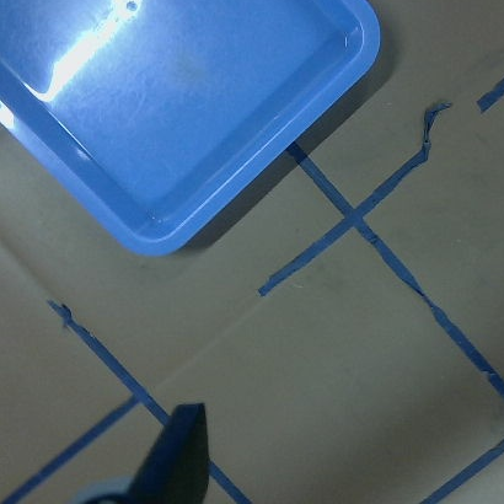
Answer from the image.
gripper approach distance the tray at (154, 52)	31cm
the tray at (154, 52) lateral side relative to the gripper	Left
